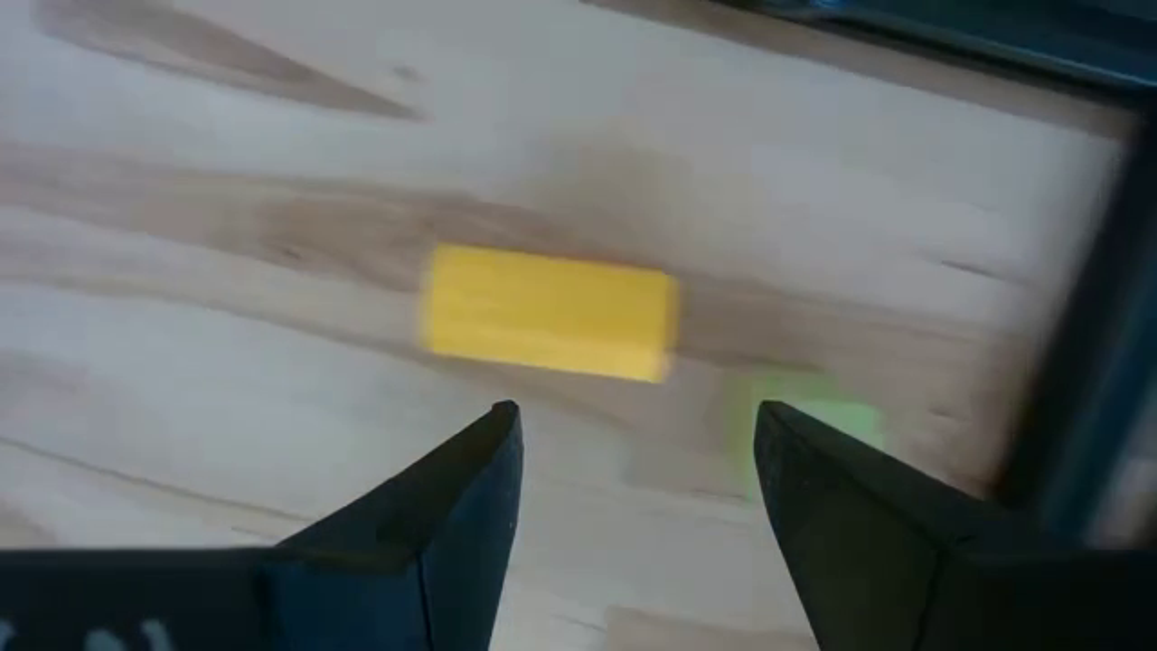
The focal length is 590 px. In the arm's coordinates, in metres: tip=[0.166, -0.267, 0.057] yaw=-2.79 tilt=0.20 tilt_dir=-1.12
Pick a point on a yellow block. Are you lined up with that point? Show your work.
Yellow block: at (550, 311)
Where the gripper would land: (629, 381)
Gap right in the picture ~ -0.020 m
Gap up in the picture ~ 0.018 m
Picture right, in the arm's axes = (cos(yaw), sin(yaw)) = (cos(-2.79), sin(-2.79)) = (-0.939, -0.344)
Picture up, in the arm's axes = (-sin(yaw), cos(yaw)) = (0.344, -0.939)
Move = gap right * picture right + gap up * picture up = -0.020 * (-0.939, -0.344) + 0.018 * (0.344, -0.939) = (0.025, -0.010) m
New position = tip + move = (0.166, -0.267) + (0.025, -0.010) = (0.191, -0.277) m
Length of the move = sqrt(0.025**2 + (-0.010)**2) = 0.027 m
Lined up (within 0.02 m)? 0.027 >= 0.02, so no
